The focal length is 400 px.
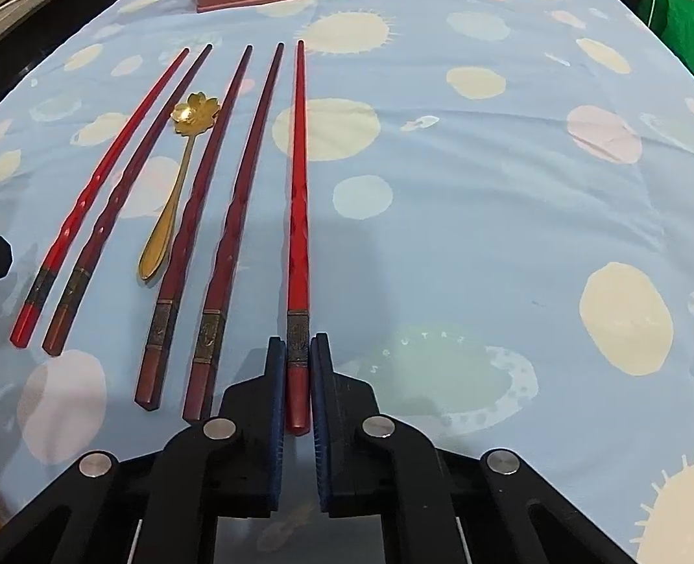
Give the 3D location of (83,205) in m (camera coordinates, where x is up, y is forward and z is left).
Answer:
(0.038, 0.172, 0.135)

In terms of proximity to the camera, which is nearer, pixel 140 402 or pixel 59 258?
pixel 140 402

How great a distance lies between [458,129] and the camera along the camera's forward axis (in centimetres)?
18.1

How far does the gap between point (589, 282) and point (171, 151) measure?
0.206m

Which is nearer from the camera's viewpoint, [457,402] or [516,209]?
[457,402]

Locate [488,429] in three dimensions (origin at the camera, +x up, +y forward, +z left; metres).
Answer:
(-0.046, 0.114, -0.045)

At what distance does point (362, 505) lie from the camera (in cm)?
6.5

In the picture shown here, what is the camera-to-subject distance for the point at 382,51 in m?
0.223

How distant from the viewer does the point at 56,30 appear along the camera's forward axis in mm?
487

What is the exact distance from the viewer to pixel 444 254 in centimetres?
14.7

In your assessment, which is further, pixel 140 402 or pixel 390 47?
pixel 390 47

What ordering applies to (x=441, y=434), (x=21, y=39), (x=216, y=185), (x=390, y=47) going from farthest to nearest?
(x=21, y=39) → (x=390, y=47) → (x=216, y=185) → (x=441, y=434)

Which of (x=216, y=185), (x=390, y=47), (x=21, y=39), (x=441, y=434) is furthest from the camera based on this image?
(x=21, y=39)

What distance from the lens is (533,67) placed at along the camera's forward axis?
208 mm

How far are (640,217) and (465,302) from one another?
0.103 m

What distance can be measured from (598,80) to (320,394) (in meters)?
0.260

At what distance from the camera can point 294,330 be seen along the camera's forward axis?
0.133 m

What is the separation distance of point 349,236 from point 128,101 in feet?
0.630

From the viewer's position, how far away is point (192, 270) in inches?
5.85

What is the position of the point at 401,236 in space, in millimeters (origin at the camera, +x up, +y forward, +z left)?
(17, 152, -21)

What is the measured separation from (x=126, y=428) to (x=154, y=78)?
0.236m

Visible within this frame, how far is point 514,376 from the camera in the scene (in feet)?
0.398

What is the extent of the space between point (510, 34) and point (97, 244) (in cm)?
29.4
